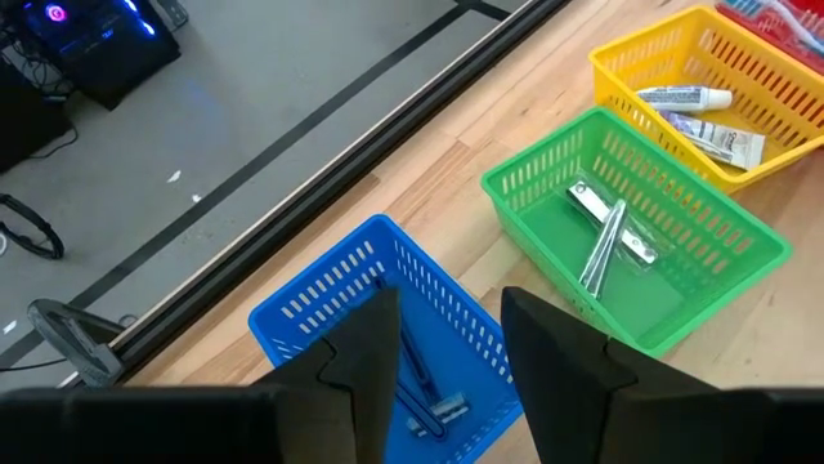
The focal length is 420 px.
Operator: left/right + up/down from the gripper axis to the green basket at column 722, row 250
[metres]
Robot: Right: 0.188 metres, down: 0.045 metres
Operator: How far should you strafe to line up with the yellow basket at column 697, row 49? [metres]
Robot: Right: 0.232 metres
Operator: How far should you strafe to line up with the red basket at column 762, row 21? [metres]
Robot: Right: 0.261 metres
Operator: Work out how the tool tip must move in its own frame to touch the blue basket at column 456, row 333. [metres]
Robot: Right: 0.018 metres, down: 0.107 metres, forward: 0.153 metres
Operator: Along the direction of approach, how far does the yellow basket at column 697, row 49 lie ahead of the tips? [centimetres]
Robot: 29.4 centimetres
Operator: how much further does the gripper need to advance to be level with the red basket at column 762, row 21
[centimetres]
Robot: 26.6 centimetres
